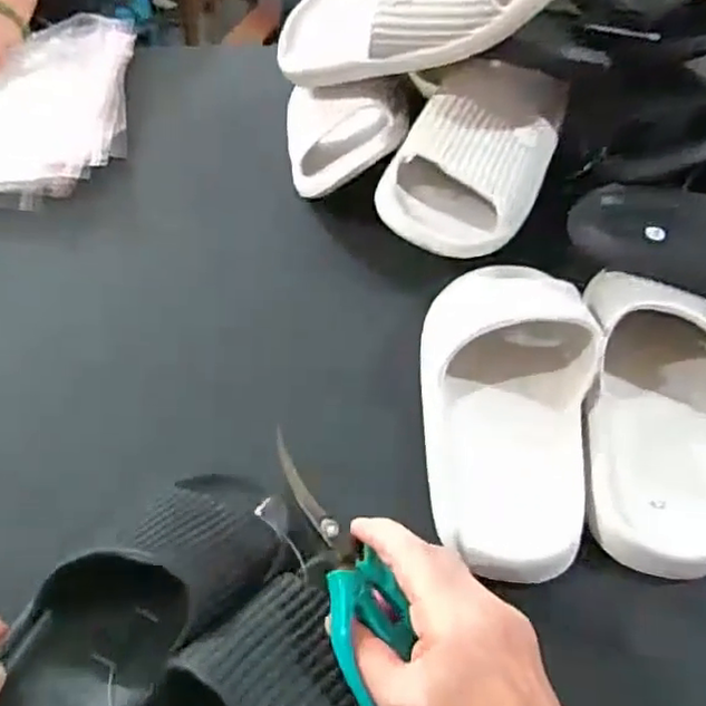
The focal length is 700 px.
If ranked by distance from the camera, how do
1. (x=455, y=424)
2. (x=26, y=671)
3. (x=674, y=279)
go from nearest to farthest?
(x=26, y=671)
(x=455, y=424)
(x=674, y=279)

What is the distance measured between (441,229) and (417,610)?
14.17 inches

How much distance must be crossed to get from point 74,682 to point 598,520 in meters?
0.311

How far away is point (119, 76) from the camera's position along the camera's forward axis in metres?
0.832

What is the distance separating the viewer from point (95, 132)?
764 mm

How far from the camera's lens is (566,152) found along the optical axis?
0.701 meters

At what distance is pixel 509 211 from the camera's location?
59.6 cm

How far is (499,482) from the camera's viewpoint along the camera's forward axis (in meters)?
0.455

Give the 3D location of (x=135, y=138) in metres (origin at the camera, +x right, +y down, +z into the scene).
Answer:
(-0.224, -0.214, 0.739)

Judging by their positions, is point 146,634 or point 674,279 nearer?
point 146,634

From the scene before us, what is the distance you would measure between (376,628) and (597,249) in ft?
1.268

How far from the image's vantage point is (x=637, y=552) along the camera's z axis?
1.341ft

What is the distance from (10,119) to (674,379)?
2.266 feet

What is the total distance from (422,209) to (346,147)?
0.108 meters

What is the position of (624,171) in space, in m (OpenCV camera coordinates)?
(0.211, -0.138, 0.607)

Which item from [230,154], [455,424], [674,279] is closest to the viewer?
[455,424]

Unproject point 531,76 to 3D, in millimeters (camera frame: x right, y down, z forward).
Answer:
(151, -234, 674)

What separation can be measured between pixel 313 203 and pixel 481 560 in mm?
391

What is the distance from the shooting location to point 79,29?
870 mm

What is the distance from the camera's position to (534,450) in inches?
18.54

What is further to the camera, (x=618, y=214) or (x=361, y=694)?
(x=618, y=214)

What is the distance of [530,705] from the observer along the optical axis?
0.922 ft
